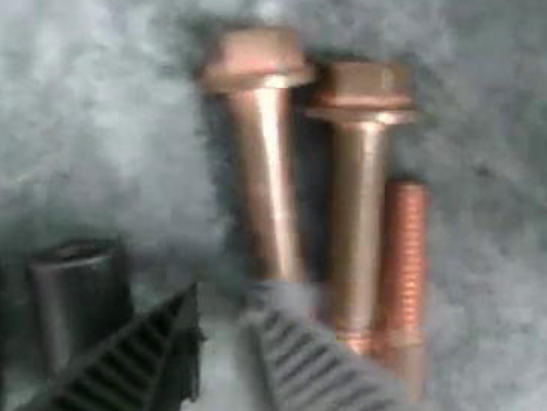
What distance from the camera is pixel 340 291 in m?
0.12

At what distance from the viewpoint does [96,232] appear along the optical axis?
0.408 feet

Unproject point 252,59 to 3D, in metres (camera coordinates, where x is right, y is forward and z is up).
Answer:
(-0.003, 0.109, 0.023)

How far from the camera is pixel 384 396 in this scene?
99 mm

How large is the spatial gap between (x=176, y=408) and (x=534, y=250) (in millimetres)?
70

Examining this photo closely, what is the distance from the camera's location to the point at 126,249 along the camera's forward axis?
12.3 cm

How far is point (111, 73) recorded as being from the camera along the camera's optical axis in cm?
12.0

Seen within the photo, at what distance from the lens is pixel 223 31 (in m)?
0.12

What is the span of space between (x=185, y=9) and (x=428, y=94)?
0.147 ft

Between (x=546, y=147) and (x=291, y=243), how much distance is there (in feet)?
0.16

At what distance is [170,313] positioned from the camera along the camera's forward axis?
0.12 metres

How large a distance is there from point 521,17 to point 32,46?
0.09 metres

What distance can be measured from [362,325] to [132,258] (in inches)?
1.71

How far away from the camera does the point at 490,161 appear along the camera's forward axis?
12.4 cm

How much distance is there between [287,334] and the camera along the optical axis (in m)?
0.11

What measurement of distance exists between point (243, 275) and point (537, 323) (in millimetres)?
56

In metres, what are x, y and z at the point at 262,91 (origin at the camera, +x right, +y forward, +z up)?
(-0.002, 0.111, 0.018)

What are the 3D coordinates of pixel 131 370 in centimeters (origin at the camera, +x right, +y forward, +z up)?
(-2.2, 10.4, -2.5)
